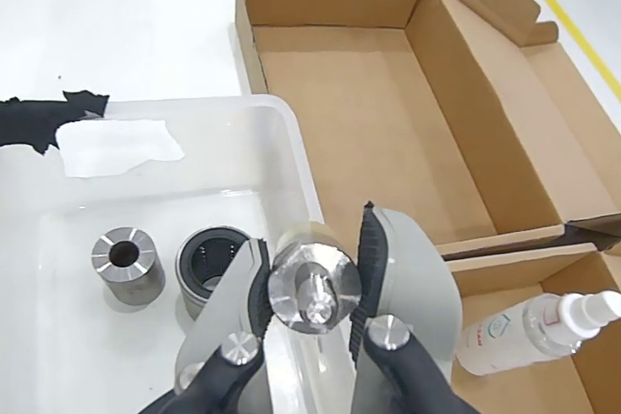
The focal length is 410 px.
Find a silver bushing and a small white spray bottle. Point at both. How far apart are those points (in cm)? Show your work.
Silver bushing: at (126, 263), depth ~ 27.0 cm
Small white spray bottle: at (537, 327), depth ~ 24.1 cm
Gap in the image plane ~ 26.5 cm
Depth gap = 27.0 - 24.1 = 2.9 cm
Distance = sqrt(gap in the image plane**2 + depth gap**2) = sqrt(26.5**2 + 2.9**2) = 26.7 cm
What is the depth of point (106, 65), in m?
0.379
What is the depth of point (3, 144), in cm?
24.1
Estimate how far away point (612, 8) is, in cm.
209.5
